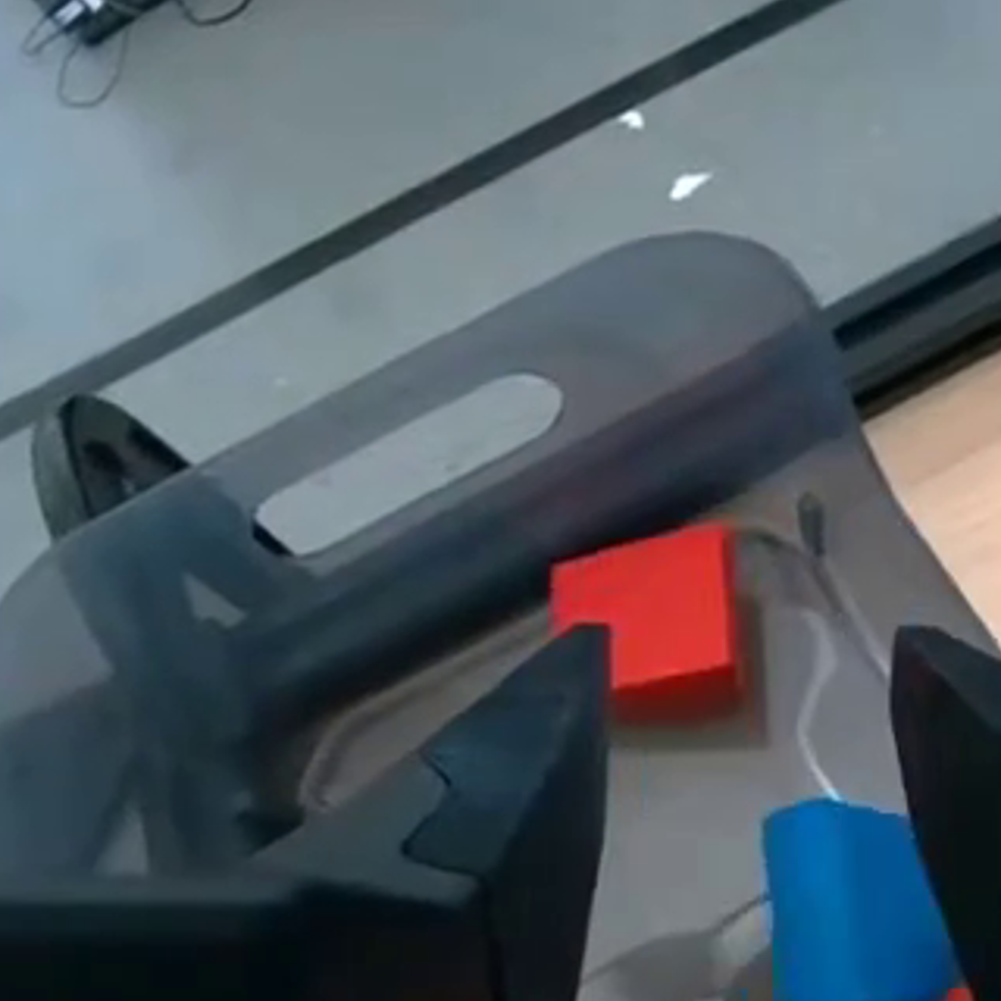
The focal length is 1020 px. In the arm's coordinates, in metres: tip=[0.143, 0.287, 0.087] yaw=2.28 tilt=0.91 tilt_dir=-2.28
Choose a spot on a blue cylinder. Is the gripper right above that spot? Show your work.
Blue cylinder: pixel (852, 908)
Where the gripper would land: (798, 831)
Error right in the image ≈ 0.007 m
Error up in the image ≈ -0.012 m
Image right, in the arm's axes = (cos(yaw), sin(yaw)) = (cos(2.28), sin(2.28)) = (-0.651, 0.759)
Image up, in the arm's axes = (-sin(yaw), cos(yaw)) = (-0.759, -0.651)
Move = error right * image right + error up * image up = 0.007 * (-0.651, 0.759) + (-0.012) * (-0.759, -0.651) = (0.005, 0.013) m
Target = tip + move = (0.143, 0.287) + (0.005, 0.013) = (0.148, 0.300) m
Distance to move = sqrt(0.005^2 + 0.013^2) = 0.014 m
Lined up (within 0.02 m)? 0.014 < 0.02, so yes
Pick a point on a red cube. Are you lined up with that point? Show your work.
Red cube: pixel (655, 617)
Where the gripper would land: (798, 831)
Error right in the image ≈ -0.024 m
Error up in the image ≈ 0.042 m
Image right, in the arm's axes = (cos(yaw), sin(yaw)) = (cos(2.28), sin(2.28)) = (-0.651, 0.759)
Image up, in the arm's axes = (-sin(yaw), cos(yaw)) = (-0.759, -0.651)
Move = error right * image right + error up * image up = -0.024 * (-0.651, 0.759) + 0.042 * (-0.759, -0.651) = (-0.016, -0.046) m
Target = tip + move = (0.143, 0.287) + (-0.016, -0.046) = (0.127, 0.241) m
Distance to move = sqrt((-0.016)^2 + (-0.046)^2) = 0.049 m
Lined up (within 0.02 m)? 0.049 >= 0.02, so no
